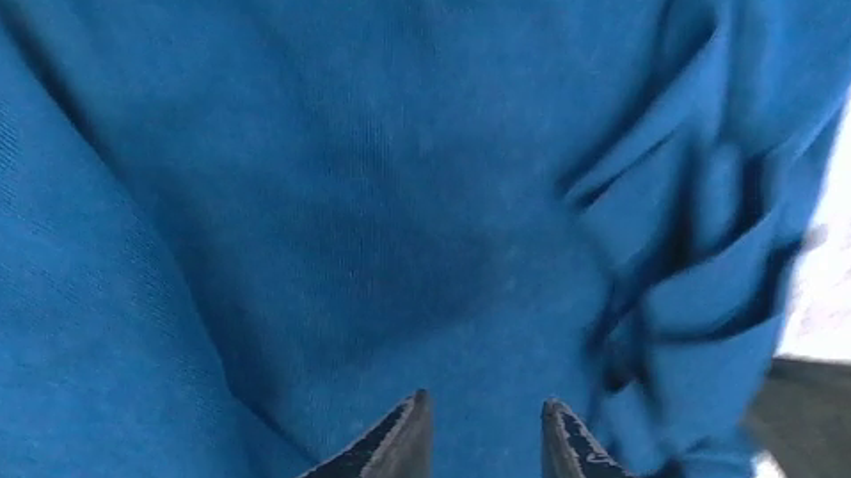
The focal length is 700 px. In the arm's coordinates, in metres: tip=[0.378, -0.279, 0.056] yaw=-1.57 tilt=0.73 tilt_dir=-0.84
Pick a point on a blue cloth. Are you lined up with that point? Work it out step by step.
Blue cloth: at (299, 162)
Spot straight below the gripper: (408, 348)
Offset right in the picture ≈ -0.024 m
Offset up in the picture ≈ 0.050 m
Picture right, in the arm's axes = (cos(yaw), sin(yaw)) = (cos(-1.57), sin(-1.57)) = (0.001, -1.000)
Picture up, in the arm's axes = (-sin(yaw), cos(yaw)) = (1.000, 0.001)
Move = offset right · picture right + offset up · picture up = -0.024 · (0.001, -1.000) + 0.050 · (1.000, 0.001) = (0.050, 0.024) m
Goal = tip + move = (0.378, -0.279) + (0.050, 0.024) = (0.428, -0.255) m
Length of the move = √(0.050² + 0.024²) = 0.055 m
Lined up (within 0.02 m)? 0.055 ≥ 0.02, so no
